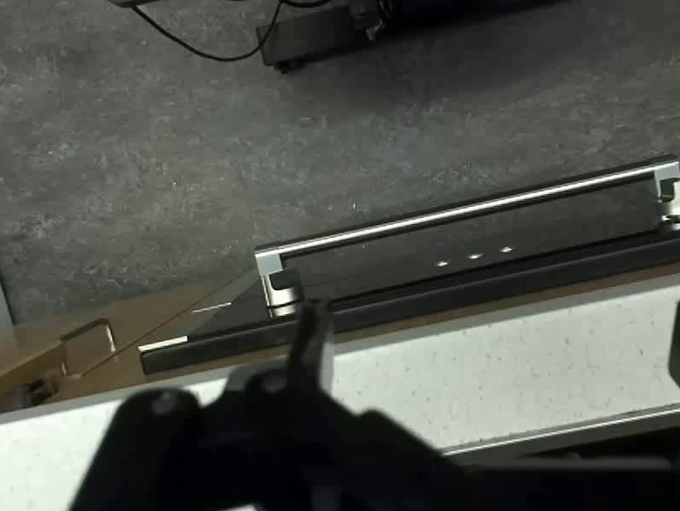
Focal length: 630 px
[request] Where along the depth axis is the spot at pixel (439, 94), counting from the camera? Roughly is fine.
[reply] roughly 121 cm
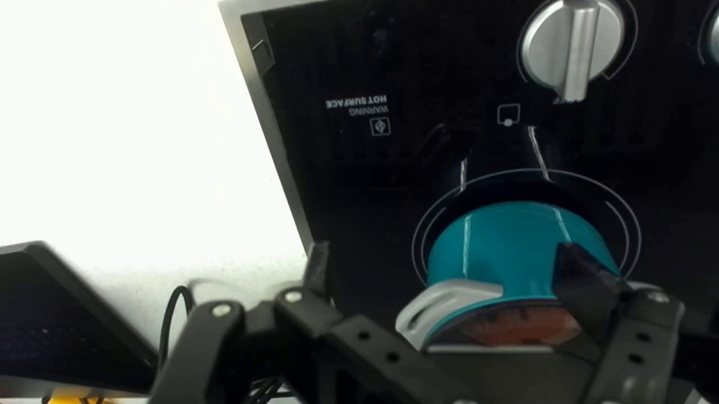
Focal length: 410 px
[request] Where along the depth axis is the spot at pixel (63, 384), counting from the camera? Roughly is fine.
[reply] roughly 37 cm
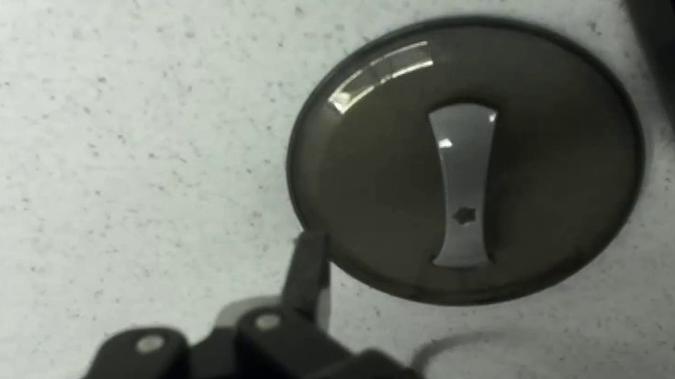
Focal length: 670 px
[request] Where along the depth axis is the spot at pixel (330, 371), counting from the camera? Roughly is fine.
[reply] roughly 10 cm
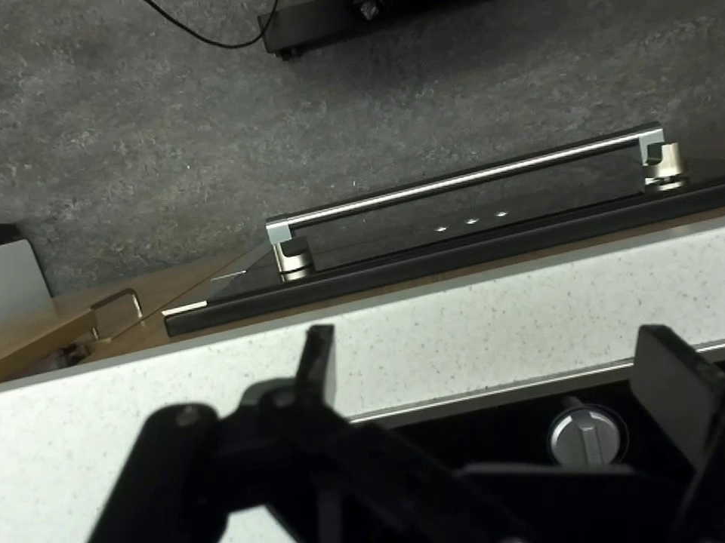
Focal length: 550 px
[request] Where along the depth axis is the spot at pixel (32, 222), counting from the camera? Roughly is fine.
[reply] roughly 133 cm
